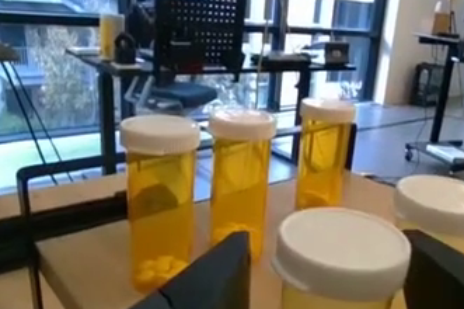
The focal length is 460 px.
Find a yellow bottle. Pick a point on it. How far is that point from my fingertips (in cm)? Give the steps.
Where the fingertips would meet: at (333, 248), depth ~ 10.9 cm
Yellow bottle: at (241, 128), depth ~ 16.6 cm
Forward = object depth - fingertip depth = 16.6 - 10.9 = 5.7 cm
Right of the fingertips ~ -2.8 cm
Down from the fingertips ~ -3.4 cm
Distance = sqrt(forward**2 + right**2 + down**2) = sqrt(5.7**2 + (-2.8)**2 + (-3.4)**2) = 7.2 cm
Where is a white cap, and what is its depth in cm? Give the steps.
Location: (341, 260)
Edges: (278, 240), (406, 268)
Apparent size = sqrt((406 - 278)**2 + (268 - 240)**2) = 131 px
Physical size ~ 2.4 cm
Depth = focal length * physical size / apparent size = 460 * 2.4 / 131 = 8.4 cm
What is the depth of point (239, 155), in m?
0.171
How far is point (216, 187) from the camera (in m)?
0.179
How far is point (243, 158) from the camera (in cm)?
17.2
